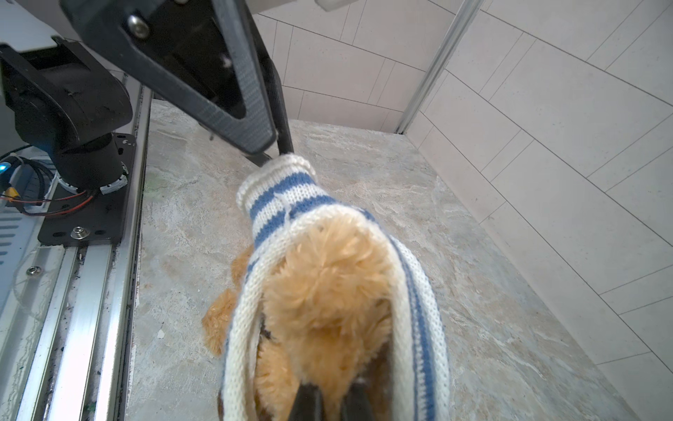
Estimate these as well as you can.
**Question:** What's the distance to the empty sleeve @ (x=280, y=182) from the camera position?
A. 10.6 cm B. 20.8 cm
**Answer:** A. 10.6 cm

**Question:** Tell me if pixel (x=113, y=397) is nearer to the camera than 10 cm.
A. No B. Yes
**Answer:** A. No

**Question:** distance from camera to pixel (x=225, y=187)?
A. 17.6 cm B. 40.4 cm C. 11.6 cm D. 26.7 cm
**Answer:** B. 40.4 cm

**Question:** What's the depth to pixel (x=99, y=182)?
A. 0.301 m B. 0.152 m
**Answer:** A. 0.301 m

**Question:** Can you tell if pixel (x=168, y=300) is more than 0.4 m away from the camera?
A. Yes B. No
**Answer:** B. No

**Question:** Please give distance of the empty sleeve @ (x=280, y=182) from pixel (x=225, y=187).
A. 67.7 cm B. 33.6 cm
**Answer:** B. 33.6 cm

